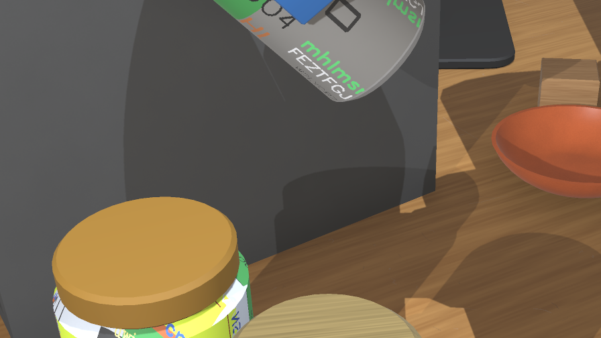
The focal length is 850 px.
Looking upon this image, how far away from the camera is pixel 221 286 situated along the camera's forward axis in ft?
1.073

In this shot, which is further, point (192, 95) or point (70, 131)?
point (192, 95)

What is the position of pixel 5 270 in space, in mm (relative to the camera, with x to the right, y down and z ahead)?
(-155, 53, 447)

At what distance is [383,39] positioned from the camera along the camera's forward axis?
1.262 ft

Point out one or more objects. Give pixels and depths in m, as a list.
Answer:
- jar (151,273): 0.322 m
- block (568,82): 0.648 m

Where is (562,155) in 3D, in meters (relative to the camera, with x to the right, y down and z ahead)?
(0.192, -0.010, 0.624)

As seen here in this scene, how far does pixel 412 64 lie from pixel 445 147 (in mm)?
131

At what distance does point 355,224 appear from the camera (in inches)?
22.35

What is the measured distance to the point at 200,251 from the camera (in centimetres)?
33.2

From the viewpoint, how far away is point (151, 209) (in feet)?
1.186

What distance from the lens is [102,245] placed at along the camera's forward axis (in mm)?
340

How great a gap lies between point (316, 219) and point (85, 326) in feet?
0.809

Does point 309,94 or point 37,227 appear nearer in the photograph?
point 37,227

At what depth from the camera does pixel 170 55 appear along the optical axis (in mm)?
447

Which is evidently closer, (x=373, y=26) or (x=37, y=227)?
(x=373, y=26)

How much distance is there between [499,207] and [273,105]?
182mm

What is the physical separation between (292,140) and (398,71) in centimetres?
8.3

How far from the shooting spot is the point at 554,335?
18.24 inches
